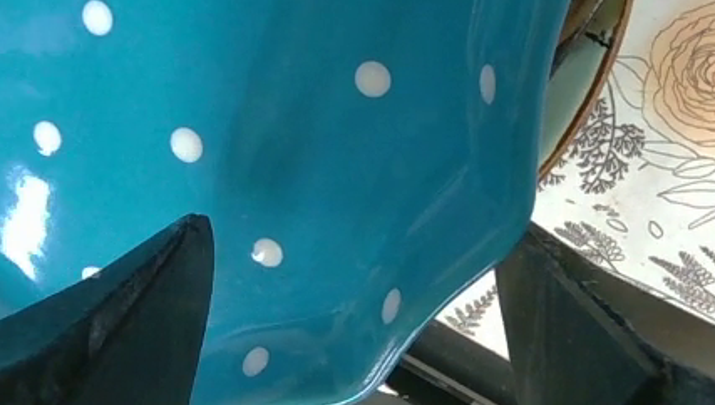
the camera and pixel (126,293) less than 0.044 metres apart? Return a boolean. False
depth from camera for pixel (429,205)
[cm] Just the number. 14.5
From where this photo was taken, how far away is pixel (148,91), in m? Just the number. 0.156
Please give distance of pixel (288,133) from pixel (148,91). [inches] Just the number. 1.3
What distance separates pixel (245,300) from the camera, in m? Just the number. 0.166
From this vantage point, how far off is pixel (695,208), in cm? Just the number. 19.8
